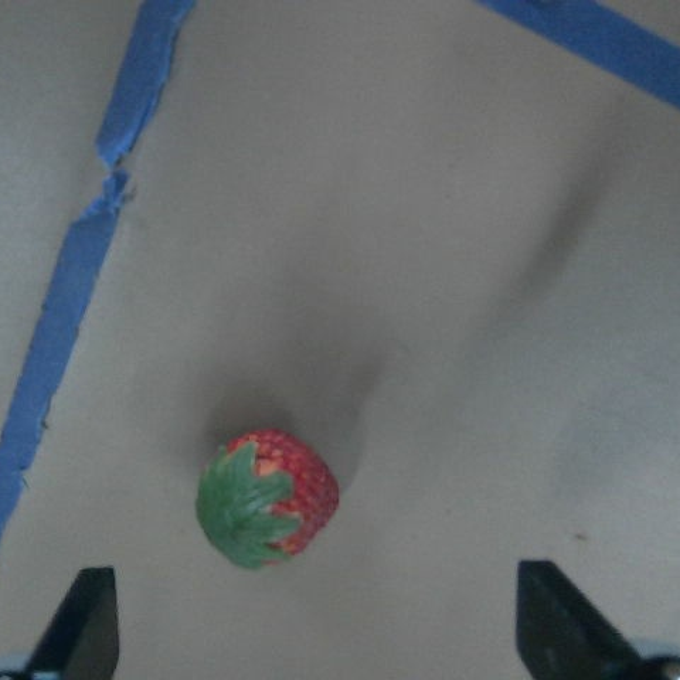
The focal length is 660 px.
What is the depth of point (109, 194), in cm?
14.2
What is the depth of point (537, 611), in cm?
13.5
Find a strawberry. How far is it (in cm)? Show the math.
Pixel: (268, 492)
Endpoints: (215, 545), (310, 450)
Span in the image = √((310 - 215)² + (545 - 450)²) = 134 px
Actual span ≈ 3.1 cm
Distance = focal length × actual span / span in the image = 660 × 3.1 / 134 = 15.3 cm
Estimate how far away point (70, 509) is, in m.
0.18
